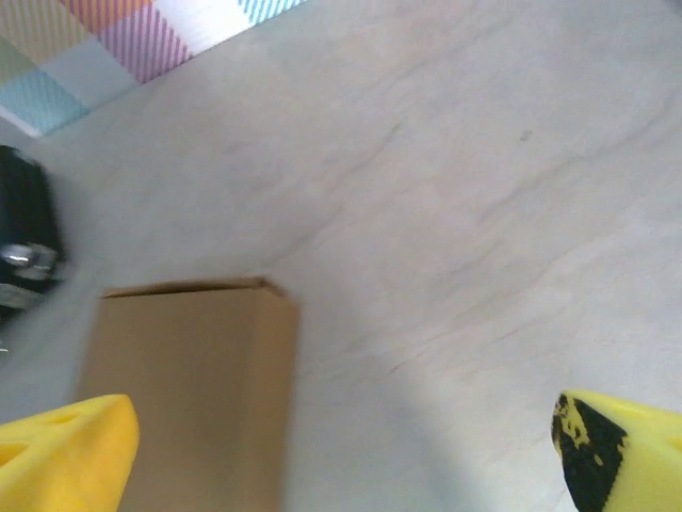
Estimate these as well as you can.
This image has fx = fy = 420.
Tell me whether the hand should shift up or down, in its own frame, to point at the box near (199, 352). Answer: Down
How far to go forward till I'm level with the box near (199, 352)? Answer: 17.4 cm
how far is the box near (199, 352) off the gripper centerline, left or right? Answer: Left: 10.2 cm
